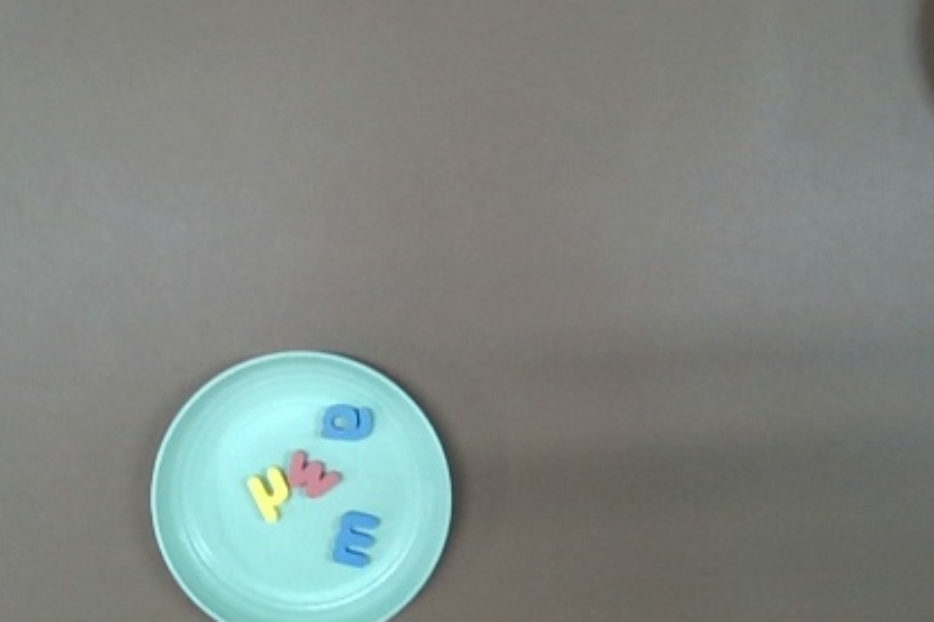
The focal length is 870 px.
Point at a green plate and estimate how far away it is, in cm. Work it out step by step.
Position in the image: (315, 571)
Edge pixels: (153, 499), (450, 499)
Size in pixels = 450 − 153 = 297 px
True size ≈ 19.8 cm
Depth = focal length × true size / size in pixels = 870 × 19.8 / 297 = 58.0 cm
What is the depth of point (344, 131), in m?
0.591
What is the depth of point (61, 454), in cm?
59.7
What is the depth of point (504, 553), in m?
0.614
